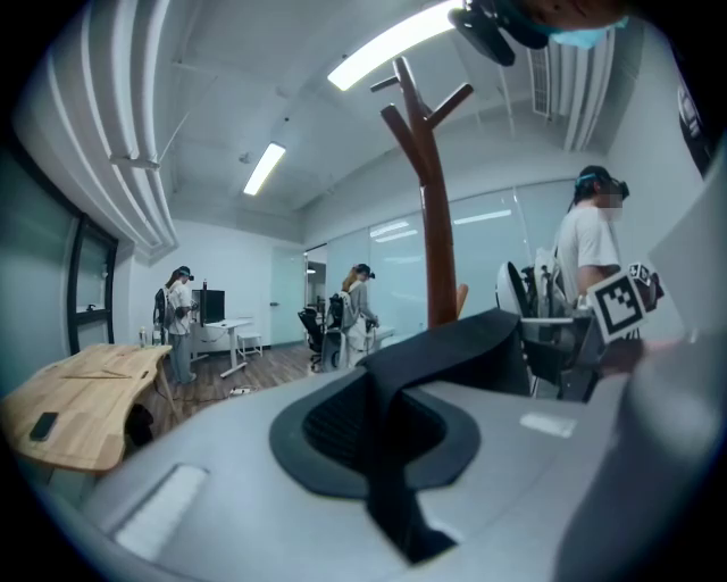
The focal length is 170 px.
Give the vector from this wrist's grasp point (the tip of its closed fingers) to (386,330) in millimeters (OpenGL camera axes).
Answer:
(289, -541, -2155)

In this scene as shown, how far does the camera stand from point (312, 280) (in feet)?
13.967

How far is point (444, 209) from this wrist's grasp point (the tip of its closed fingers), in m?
0.175

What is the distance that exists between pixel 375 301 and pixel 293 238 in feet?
9.390

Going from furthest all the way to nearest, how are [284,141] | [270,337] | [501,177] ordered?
[270,337] > [284,141] > [501,177]

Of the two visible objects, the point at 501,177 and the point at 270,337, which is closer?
the point at 501,177

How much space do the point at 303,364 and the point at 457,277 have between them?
286.8cm

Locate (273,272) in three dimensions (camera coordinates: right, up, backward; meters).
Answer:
(-2.126, 0.328, -3.693)

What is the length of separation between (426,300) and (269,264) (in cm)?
341.3

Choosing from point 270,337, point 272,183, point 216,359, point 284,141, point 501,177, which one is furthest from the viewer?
point 270,337

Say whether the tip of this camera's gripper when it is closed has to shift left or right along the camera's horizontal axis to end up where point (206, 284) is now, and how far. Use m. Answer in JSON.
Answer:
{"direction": "left", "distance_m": 2.495}

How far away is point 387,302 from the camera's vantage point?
8.510 feet

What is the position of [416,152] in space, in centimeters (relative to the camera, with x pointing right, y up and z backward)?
(5.9, 15.4, -16.3)

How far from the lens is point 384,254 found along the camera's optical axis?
2.710 metres

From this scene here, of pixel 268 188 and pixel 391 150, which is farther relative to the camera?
pixel 268 188

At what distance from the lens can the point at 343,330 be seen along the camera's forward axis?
1.775 m

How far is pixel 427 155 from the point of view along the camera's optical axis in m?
0.179

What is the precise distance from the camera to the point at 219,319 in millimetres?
2229

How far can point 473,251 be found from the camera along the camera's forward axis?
1.880 meters

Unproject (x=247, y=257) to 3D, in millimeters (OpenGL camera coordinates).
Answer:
(-2550, 627, -3263)

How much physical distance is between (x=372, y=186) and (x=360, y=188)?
298 millimetres

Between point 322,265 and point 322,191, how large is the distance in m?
1.704

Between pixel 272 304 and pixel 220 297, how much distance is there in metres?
1.347

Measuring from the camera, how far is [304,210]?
4.390m

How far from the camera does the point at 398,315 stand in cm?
246.7

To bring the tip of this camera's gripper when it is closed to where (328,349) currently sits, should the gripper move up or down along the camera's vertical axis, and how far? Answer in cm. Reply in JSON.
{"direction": "down", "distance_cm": 62.7}

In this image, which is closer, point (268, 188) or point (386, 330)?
point (386, 330)
